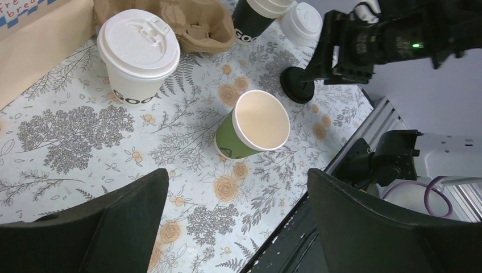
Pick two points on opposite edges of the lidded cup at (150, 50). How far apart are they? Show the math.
True span ≈ 8.5 cm
Endpoints: (106, 66), (177, 41)
Span in the image = √((177 − 106)² + (66 − 41)²) = 75 px
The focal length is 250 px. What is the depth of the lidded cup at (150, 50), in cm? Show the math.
Distance from the camera = focal length × true span / span in the image = 250 × 8.5 / 75 = 28.3 cm
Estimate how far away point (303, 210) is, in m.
0.45
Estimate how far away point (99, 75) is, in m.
0.36
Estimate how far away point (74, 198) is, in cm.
30.1
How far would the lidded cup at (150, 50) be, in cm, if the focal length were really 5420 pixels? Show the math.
Distance from the camera = focal length × true span / span in the image = 5420 × 8.5 / 75 = 614.3 cm
